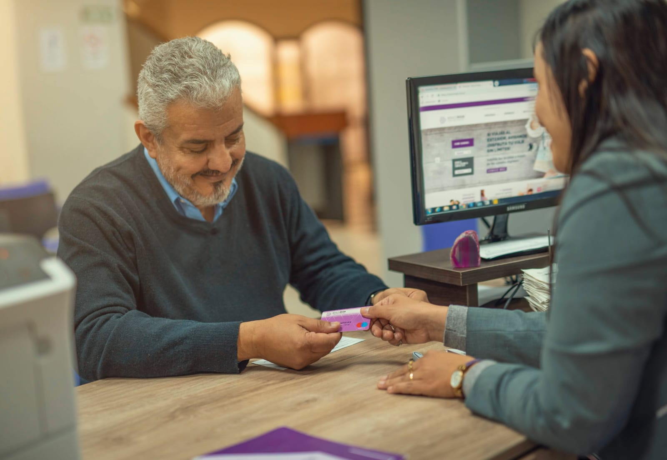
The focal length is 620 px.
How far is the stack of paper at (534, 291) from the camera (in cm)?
139.6
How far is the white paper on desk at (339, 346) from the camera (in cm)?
136.1
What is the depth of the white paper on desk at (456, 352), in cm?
129.0
